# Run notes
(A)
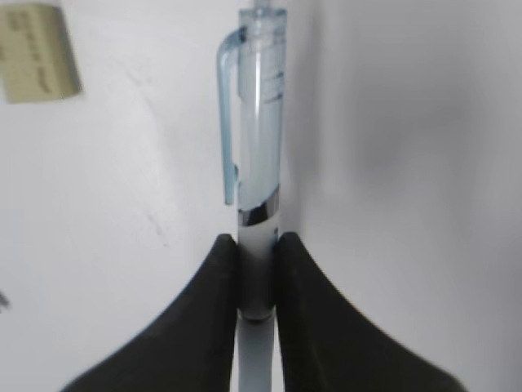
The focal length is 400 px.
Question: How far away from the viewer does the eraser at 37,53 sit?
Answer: Approx. 5.3 inches

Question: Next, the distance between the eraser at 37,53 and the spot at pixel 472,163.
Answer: Approx. 6.5 inches

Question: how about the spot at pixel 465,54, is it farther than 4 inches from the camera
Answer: Yes

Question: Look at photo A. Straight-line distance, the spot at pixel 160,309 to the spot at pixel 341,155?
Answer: Approx. 4.3 inches

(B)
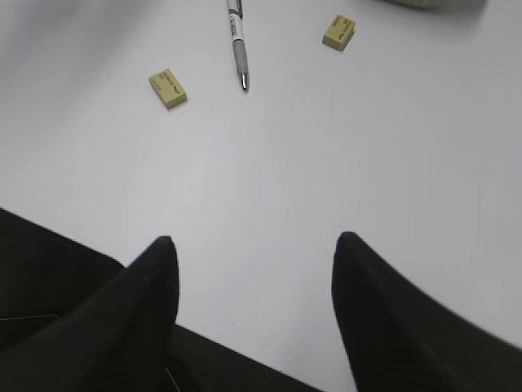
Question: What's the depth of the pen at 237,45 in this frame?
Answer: Approx. 15.2 inches

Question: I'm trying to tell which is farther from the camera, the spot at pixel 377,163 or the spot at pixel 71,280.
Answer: The spot at pixel 71,280

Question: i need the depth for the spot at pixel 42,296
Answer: Approx. 40.6 inches

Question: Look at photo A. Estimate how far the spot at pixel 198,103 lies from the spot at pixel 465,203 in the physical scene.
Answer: Approx. 4.6 inches

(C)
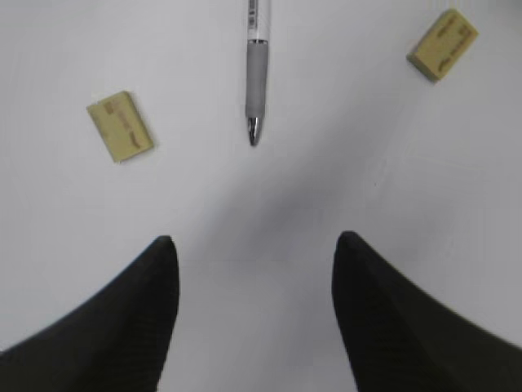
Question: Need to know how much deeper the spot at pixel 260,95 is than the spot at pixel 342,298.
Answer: Approx. 4.2 inches

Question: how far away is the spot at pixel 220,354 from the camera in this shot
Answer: Approx. 9.9 inches

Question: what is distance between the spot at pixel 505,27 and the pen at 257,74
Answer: Approx. 5.7 inches

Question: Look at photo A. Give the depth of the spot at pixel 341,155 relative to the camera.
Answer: Approx. 6.4 inches

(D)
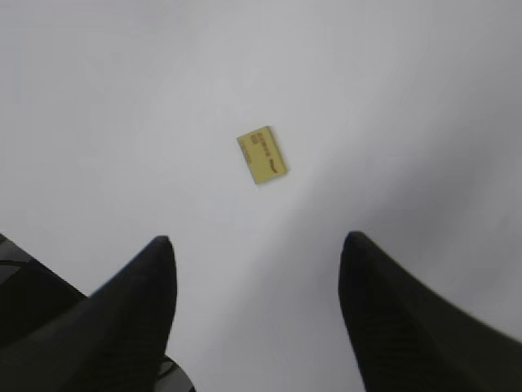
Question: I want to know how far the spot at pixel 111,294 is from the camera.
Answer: Approx. 3.3 inches

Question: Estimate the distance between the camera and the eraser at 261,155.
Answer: Approx. 9.5 inches

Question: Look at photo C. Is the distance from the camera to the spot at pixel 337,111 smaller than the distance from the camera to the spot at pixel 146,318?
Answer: No

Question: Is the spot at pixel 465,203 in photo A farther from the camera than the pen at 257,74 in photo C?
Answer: No

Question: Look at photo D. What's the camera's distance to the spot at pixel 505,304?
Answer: Approx. 9.6 inches

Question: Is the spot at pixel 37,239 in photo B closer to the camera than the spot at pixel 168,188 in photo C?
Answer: No

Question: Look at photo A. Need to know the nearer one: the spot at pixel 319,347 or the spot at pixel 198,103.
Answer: The spot at pixel 319,347

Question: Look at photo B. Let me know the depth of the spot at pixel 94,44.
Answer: Approx. 15.3 inches

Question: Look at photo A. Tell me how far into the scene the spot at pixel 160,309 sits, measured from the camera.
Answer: Approx. 7.4 inches

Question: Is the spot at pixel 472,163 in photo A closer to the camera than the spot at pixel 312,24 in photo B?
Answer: Yes

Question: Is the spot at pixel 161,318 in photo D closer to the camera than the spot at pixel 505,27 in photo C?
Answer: Yes

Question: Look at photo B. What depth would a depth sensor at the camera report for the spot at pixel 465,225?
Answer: Approx. 13.3 inches

